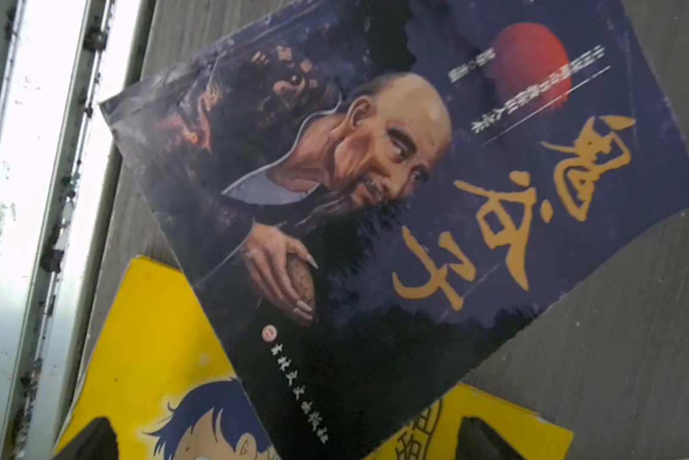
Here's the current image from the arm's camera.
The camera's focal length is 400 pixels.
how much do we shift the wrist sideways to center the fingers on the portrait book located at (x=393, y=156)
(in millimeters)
Right 42 millimetres

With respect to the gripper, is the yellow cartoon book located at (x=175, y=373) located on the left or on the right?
Left

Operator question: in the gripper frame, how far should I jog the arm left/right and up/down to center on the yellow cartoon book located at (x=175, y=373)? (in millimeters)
Left 41 millimetres, down 33 millimetres

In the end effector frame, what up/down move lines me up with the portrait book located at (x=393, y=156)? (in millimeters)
Up 34 millimetres

